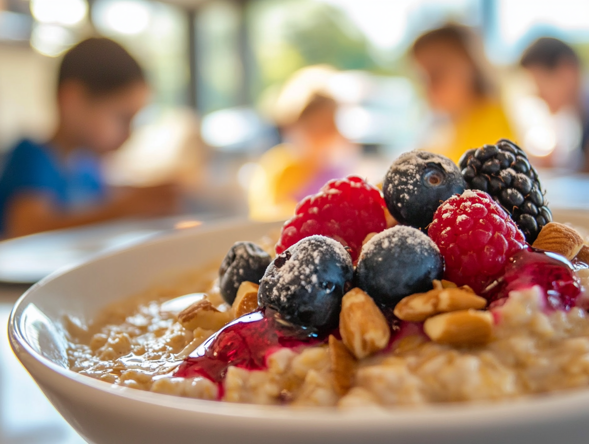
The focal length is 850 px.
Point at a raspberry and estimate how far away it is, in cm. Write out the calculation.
Location: (337, 215)
Edge pixels: (281, 232), (383, 200)
Apparent span = √((383 - 281)² + (232 - 200)²) = 107 px
Physical span ≈ 2.2 cm
Distance = focal length · physical span / apparent span = 850 · 2.2 / 107 = 17.5 cm
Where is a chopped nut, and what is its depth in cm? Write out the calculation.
Location: (436, 304)
Edge pixels: (394, 312), (484, 297)
Apparent span = √((484 - 394)² + (312 - 297)²) = 91 px
Physical span ≈ 1.4 cm
Distance = focal length · physical span / apparent span = 850 · 1.4 / 91 = 13.1 cm
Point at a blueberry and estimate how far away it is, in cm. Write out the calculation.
Location: (309, 283)
Edge pixels: (280, 315), (342, 245)
Apparent span = √((342 - 280)² + (315 - 245)²) = 94 px
Physical span ≈ 1.6 cm
Distance = focal length · physical span / apparent span = 850 · 1.6 / 94 = 14.5 cm
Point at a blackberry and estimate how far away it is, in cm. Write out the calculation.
Location: (508, 183)
Edge pixels: (477, 148), (545, 225)
Apparent span = √((545 - 477)² + (225 - 148)²) = 103 px
Physical span ≈ 2.0 cm
Distance = focal length · physical span / apparent span = 850 · 2.0 / 103 = 16.5 cm
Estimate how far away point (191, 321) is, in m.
0.164
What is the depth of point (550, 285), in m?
0.139
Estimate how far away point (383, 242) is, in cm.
14.6
